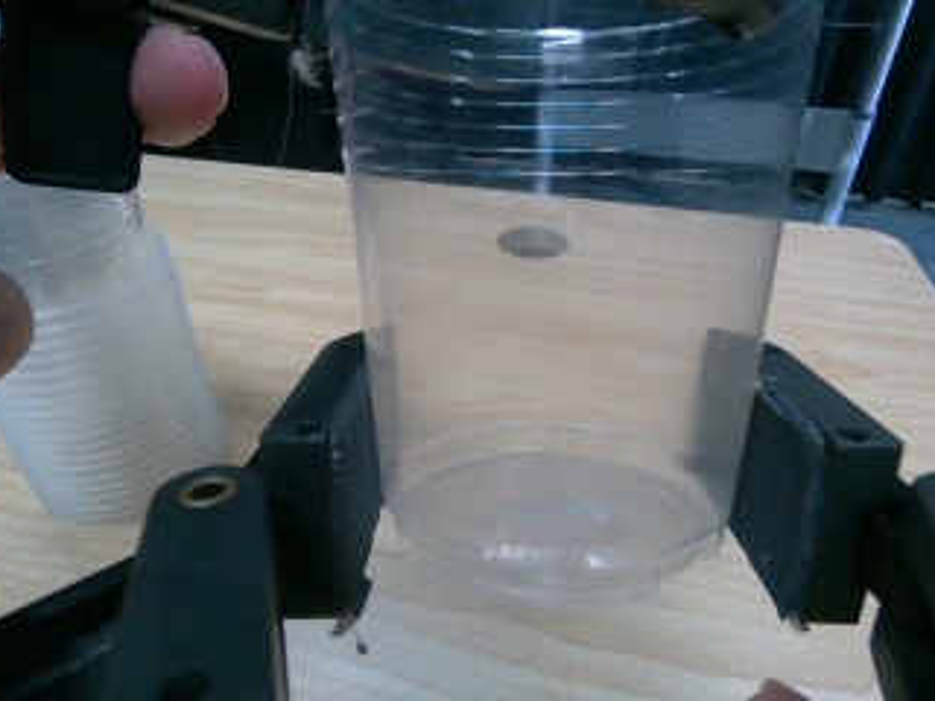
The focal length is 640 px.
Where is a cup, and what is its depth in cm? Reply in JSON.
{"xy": [574, 129], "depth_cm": 6.1}
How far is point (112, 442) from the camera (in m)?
0.217
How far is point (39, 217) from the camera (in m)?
0.177
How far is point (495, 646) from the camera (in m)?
0.198
